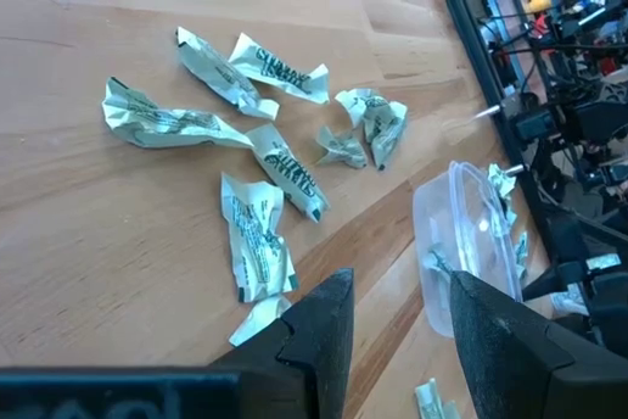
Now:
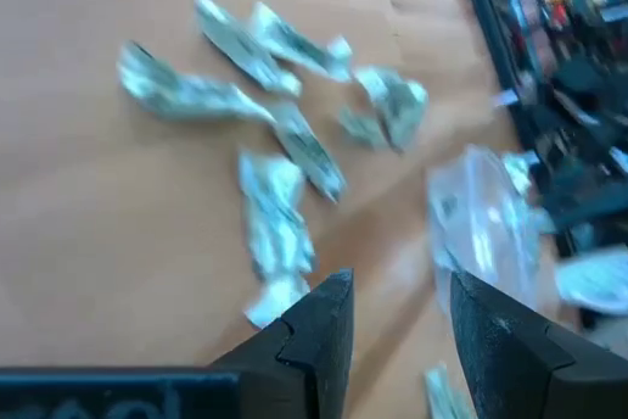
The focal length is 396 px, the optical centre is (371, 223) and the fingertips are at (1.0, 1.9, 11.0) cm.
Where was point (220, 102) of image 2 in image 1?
[198, 129]
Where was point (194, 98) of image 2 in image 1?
[171, 125]
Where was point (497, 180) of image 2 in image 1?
[481, 191]
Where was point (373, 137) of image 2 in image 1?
[354, 155]
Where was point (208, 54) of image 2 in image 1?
[186, 83]
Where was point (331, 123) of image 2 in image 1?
[312, 144]
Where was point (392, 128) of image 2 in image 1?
[374, 146]
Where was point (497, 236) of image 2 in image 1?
[483, 247]
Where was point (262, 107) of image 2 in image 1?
[241, 133]
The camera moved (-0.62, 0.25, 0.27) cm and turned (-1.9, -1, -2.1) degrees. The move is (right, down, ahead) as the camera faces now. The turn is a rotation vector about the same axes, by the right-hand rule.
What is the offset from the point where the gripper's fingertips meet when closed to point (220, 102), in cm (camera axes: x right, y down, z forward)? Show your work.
In image 1: (198, 129)
Lens distortion: small
Corrected for the turn = (198, 129) rotated by (1.9, 1, 2.1) degrees = (208, 110)
Parallax in x = 208 - 220 = -12 px
Pixels from centre = 208 - 371 = -163 px
Depth = (focal length * move right - pixels from centre * move ahead) / parallax = (396 * (-0.62) - (-163) * 0.27) / (-12) = (-245.52 - (-44.01)) / (-12) = -201.51 / (-12) = 16.8 cm
Right of the camera = (x - centre x) * depth / focal length = (220 - 371) * 16.8 / 396 = -6.4 cm
Down from the camera = (y - centre y) * depth / focal length = (102 - 223) * 16.8 / 396 = -5.1 cm
From the fingertips = (right, down, depth) - fingertips = (-6.4, -5.1, 16.8) - (1.0, 1.9, 11.0) = (-7.4, -7.0, 5.8) cm
Would closing now pinch that exact spot? no
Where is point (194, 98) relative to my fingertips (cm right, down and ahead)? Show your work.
In image 1: (171, 125)
Lens distortion: small
Corrected for the turn = (171, 125) rotated by (1.9, 1, 2.1) degrees = (182, 105)
Parallax in x = 182 - 194 = -12 px
Pixels from centre = 182 - 371 = -189 px
Depth = (focal length * move right - pixels from centre * move ahead) / parallax = (396 * (-0.62) - (-189) * 0.27) / (-12) = (-245.52 - (-51.03)) / (-12) = -194.49 / (-12) = 16.2 cm
Right of the camera = (x - centre x) * depth / focal length = (194 - 371) * 16.2 / 396 = -7.2 cm
Down from the camera = (y - centre y) * depth / focal length = (98 - 223) * 16.2 / 396 = -5.1 cm
From the fingertips = (right, down, depth) - fingertips = (-7.2, -5.1, 16.2) - (1.0, 1.9, 11.0) = (-8.2, -7.0, 5.2) cm
Would closing now pinch that exact spot? no
